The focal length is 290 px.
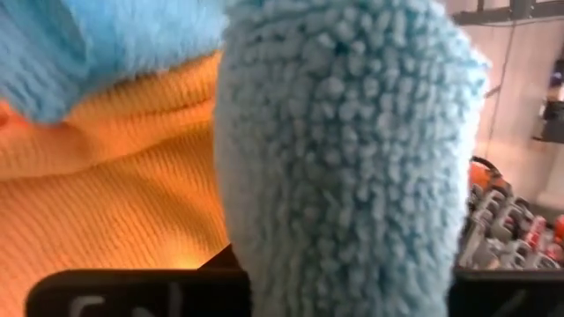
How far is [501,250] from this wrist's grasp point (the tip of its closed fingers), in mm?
2168

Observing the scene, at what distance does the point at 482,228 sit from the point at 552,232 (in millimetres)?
465

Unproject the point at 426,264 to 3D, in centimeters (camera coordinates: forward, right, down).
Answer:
(5.4, 2.7, 2.0)

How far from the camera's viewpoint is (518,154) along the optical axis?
3.437 metres

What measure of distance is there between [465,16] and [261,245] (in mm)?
2413

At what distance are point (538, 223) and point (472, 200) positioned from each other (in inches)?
15.25

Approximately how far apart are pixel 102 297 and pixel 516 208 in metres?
2.691

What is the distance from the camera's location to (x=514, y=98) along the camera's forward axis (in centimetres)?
300.0

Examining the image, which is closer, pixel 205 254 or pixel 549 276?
pixel 549 276

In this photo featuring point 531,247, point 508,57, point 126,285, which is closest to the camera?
point 126,285

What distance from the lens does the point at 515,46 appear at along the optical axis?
2.740 m

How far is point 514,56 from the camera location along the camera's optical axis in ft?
9.104

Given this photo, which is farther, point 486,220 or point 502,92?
point 502,92

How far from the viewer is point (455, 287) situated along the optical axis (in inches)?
1.55

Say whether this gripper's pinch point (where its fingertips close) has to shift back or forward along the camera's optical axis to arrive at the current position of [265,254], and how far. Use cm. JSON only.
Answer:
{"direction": "back", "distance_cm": 5.2}

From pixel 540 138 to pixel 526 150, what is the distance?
13.96 inches

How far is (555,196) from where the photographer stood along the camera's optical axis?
3665 mm

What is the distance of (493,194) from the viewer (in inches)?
86.45

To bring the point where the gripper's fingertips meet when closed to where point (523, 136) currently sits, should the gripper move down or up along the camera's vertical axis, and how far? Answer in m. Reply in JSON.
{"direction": "up", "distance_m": 0.303}

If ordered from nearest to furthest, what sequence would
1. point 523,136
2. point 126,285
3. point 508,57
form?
1. point 126,285
2. point 508,57
3. point 523,136

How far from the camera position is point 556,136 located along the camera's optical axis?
11.626ft

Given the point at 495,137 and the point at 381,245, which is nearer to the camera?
the point at 381,245

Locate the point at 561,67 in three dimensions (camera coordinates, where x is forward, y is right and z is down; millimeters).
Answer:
(3402, 3366, -1109)

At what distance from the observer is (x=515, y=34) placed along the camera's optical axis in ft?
8.858

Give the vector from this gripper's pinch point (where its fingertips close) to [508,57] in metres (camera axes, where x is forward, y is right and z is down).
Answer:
(2.621, 2.190, -1.005)

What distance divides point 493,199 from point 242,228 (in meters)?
2.647

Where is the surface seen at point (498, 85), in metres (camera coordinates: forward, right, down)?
(2.739, 2.105, -0.717)
